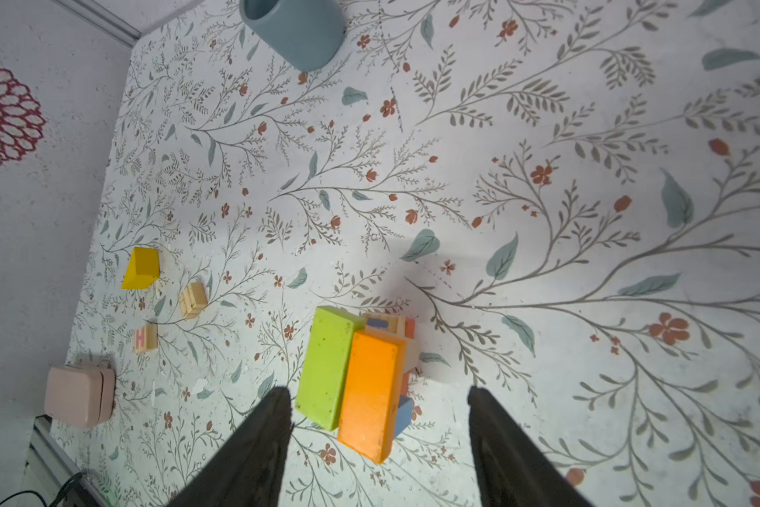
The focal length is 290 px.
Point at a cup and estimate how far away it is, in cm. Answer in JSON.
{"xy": [290, 12], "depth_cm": 25.5}
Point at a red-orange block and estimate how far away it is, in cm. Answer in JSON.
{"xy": [378, 352], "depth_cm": 15.9}
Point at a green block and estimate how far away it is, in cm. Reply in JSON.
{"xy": [336, 324], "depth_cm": 17.3}
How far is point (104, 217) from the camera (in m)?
0.539
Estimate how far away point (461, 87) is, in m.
0.238
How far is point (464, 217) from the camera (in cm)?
22.2
